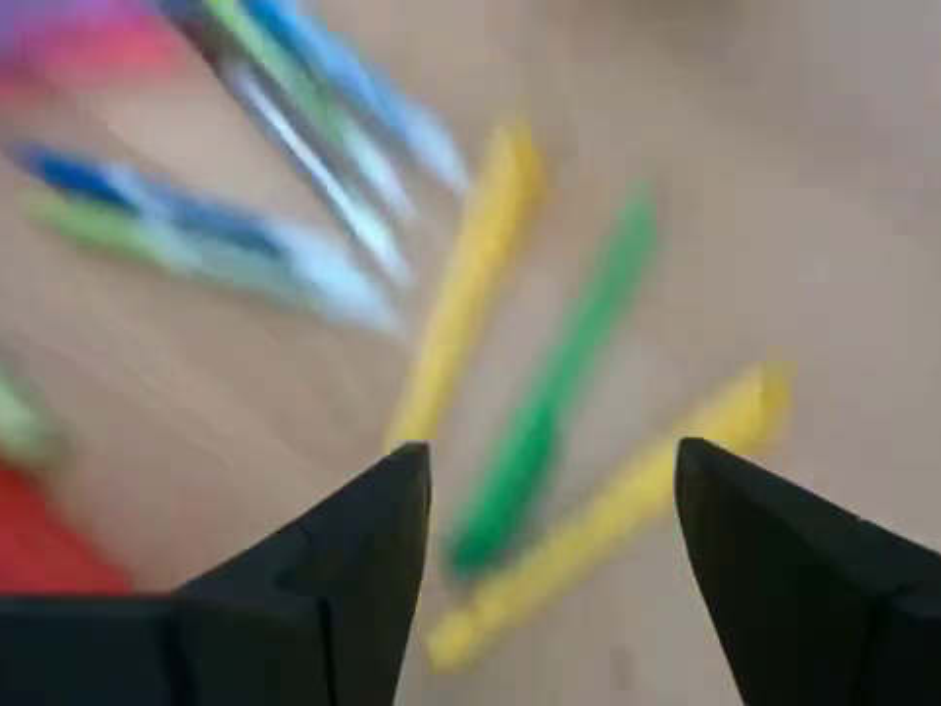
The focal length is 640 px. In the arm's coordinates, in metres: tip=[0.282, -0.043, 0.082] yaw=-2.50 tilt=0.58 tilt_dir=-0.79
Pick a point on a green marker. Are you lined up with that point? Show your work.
Green marker: pixel (557, 379)
Spot straight below the gripper: (550, 477)
Offset right in the picture ≈ 0.003 m
Offset up in the picture ≈ 0.030 m
Picture right, in the arm's axes = (cos(yaw), sin(yaw)) = (cos(-2.50), sin(-2.50)) = (-0.801, -0.598)
Picture up, in the arm's axes = (-sin(yaw), cos(yaw)) = (0.598, -0.801)
Move = offset right * picture right + offset up * picture up = 0.003 * (-0.801, -0.598) + 0.030 * (0.598, -0.801) = (0.016, -0.026) m
Goal = tip + move = (0.282, -0.043) + (0.016, -0.026) = (0.298, -0.069) m
Distance to move = sqrt(0.016^2 + (-0.026)^2) = 0.031 m
Lined up (within 0.02 m)? 0.031 >= 0.02, so no
